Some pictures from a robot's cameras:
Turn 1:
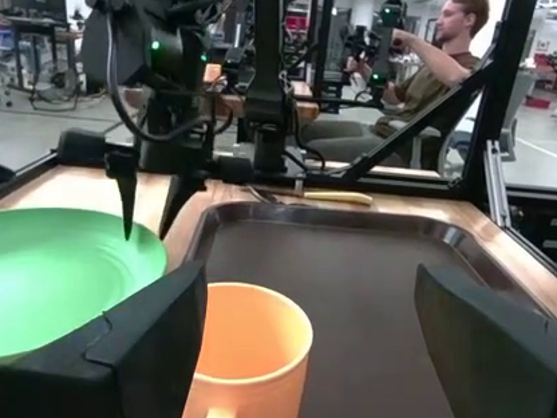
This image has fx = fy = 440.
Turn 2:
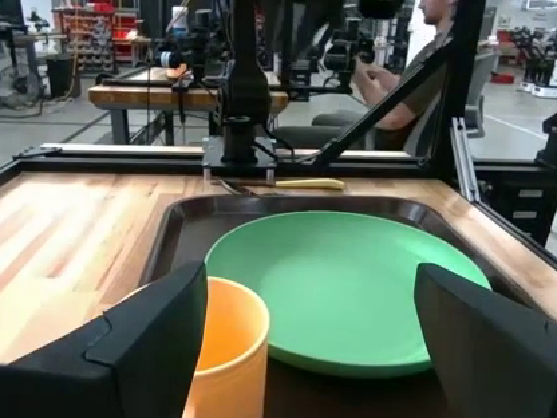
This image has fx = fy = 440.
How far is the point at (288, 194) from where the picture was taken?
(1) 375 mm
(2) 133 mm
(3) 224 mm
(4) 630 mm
4
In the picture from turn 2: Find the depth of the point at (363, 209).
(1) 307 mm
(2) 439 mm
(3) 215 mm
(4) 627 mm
4
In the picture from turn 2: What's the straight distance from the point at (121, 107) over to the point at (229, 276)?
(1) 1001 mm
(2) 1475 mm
2
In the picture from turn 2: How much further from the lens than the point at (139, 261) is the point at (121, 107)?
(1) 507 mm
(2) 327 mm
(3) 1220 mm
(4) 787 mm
3
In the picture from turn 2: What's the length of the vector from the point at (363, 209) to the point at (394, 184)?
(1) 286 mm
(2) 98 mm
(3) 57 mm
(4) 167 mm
4
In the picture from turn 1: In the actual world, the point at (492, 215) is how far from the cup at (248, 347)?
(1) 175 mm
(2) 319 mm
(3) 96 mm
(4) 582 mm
4
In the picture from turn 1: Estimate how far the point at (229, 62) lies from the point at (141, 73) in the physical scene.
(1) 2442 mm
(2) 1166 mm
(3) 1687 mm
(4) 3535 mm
3
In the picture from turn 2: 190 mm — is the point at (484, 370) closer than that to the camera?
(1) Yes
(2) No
1
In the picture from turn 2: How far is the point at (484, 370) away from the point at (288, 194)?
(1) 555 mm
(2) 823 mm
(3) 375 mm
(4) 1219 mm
1
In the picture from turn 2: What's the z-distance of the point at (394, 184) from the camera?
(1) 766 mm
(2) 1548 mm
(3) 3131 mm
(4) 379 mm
1
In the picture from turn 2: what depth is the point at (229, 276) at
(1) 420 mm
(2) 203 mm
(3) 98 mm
1
